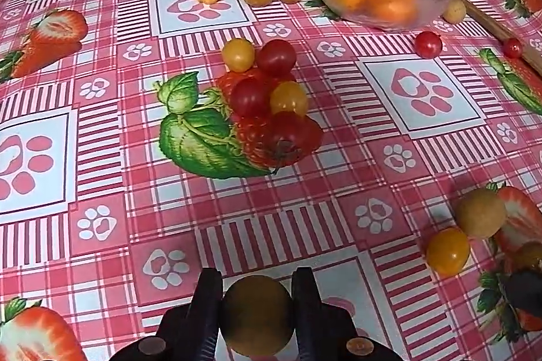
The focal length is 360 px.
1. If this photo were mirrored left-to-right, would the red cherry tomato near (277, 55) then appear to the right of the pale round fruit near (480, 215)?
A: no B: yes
B
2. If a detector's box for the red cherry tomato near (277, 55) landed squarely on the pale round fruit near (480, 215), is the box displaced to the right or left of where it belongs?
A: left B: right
B
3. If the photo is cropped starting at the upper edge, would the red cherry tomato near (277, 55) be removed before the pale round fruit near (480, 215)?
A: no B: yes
B
